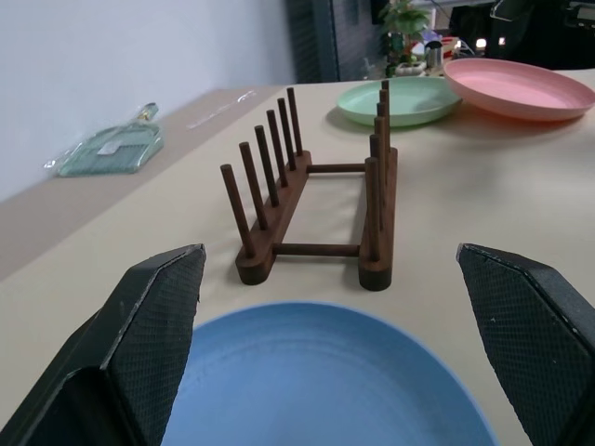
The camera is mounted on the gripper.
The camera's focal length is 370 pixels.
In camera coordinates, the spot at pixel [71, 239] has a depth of 39.1cm.
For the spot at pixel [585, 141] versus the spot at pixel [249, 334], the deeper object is the spot at pixel [585, 141].
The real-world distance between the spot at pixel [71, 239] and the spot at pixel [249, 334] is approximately 27.1cm.
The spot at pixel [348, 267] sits 28.8cm from the camera.
